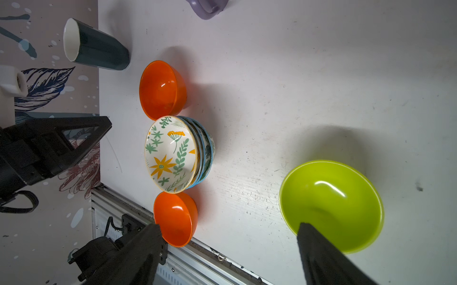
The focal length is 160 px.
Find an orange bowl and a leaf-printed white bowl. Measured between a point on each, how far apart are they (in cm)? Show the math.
Orange bowl: pixel (175, 207), depth: about 36.4 cm
Leaf-printed white bowl: pixel (170, 145), depth: about 30.6 cm
Difference in the image plane: about 13.2 cm
Depth difference = 36.4 - 30.6 = 5.8 cm
Distance = sqrt(difference in the image plane^2 + depth difference^2) = sqrt(13.2^2 + 5.8^2) = 14.4 cm
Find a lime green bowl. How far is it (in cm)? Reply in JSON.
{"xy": [329, 197], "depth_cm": 23.4}
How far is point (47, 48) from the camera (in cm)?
45.3
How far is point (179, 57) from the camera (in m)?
0.35
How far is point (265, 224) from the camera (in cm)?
29.4
